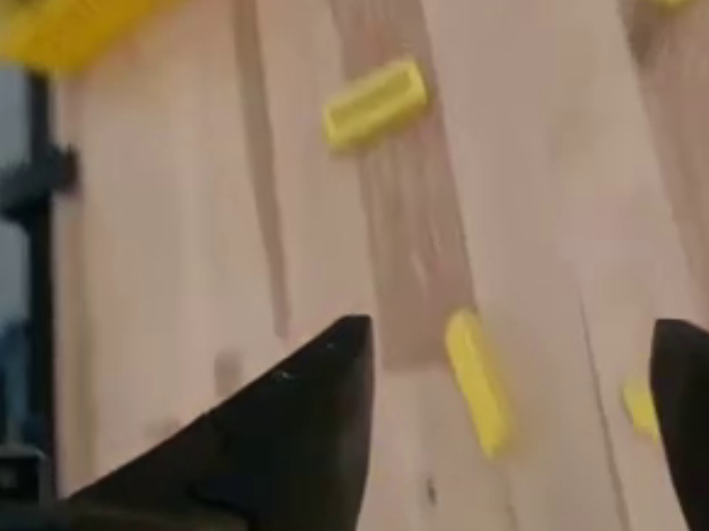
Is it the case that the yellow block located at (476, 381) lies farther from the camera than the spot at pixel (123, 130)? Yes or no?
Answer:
No
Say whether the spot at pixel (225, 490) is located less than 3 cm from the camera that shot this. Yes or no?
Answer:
No
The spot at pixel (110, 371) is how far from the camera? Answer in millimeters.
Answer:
420 mm
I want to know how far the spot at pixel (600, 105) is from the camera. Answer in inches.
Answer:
12.9 in
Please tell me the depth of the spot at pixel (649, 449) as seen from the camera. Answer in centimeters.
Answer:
29.5 cm
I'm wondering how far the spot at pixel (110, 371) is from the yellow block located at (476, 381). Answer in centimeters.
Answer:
20.3 cm
